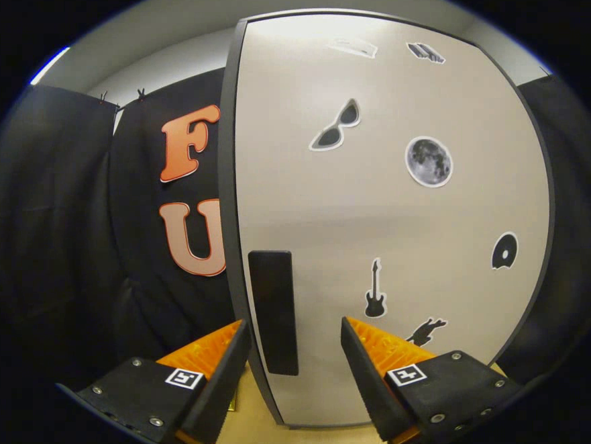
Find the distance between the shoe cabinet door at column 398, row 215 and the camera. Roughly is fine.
157 mm or so.
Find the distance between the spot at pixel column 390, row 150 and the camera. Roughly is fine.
153 mm or so.
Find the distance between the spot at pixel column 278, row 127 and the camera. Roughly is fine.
161 mm or so.
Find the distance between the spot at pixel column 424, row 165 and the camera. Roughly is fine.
150 mm or so.
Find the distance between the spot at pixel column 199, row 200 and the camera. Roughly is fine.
787 mm or so.
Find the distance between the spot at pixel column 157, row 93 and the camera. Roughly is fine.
817 mm or so.
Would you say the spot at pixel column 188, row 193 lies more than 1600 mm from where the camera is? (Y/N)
N
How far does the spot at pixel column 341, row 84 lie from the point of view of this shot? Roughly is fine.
Roughly 151 mm from the viewpoint.
